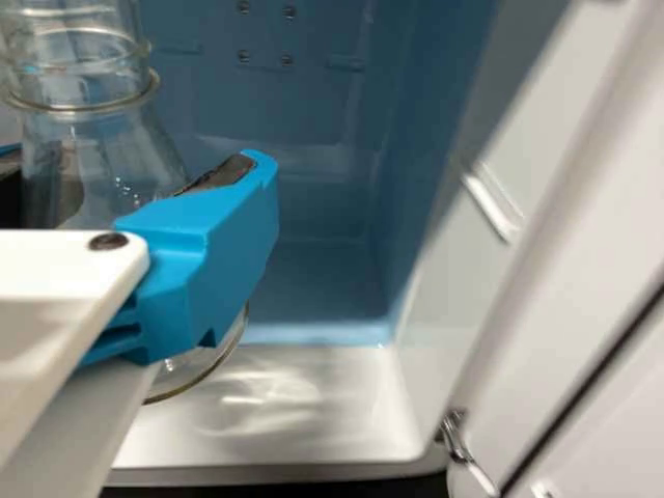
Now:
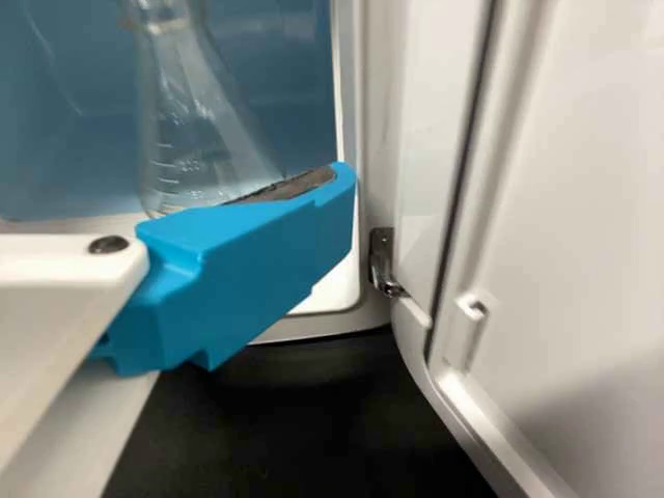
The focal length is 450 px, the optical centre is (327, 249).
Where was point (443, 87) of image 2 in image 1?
[550, 357]
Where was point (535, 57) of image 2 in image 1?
[628, 375]
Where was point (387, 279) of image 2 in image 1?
[458, 449]
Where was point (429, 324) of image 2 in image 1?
[495, 494]
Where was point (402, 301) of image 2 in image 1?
[470, 469]
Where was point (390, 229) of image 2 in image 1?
[466, 411]
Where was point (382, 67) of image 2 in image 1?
[495, 322]
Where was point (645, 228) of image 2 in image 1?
out of view
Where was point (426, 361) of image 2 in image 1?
out of view
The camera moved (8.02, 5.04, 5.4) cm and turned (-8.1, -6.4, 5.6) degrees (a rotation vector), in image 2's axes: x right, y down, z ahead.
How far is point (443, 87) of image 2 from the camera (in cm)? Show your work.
Match in image 1: (550, 357)
Lens distortion: small
Corrected for the turn = (550, 357) rotated by (8.1, 6.4, -5.6) degrees = (618, 271)
Disparity in y = 271 − 87 = 184 px
Pixels from centre = 271 − 249 = 22 px
Depth = (focal length × move down − pixels from centre × move ahead) / disparity = (450 × 5.04 − 22 × 5.4) / 184 = (2268 − 118.8) / 184 = 2149.2 / 184 = 11.7 cm
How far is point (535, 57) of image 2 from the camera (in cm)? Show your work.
Match in image 1: (628, 375)
Lens distortion: small
Corrected for the turn = (628, 375) rotated by (8.1, 6.4, -5.6) degrees = (706, 283)
Disparity in y = 283 − 57 = 226 px
Pixels from centre = 283 − 249 = 34 px
Depth = (focal length × move down − pixels from centre × move ahead) / disparity = (450 × 5.04 − 34 × 5.4) / 226 = (2268 − 183.6) / 226 = 2084.4 / 226 = 9.2 cm
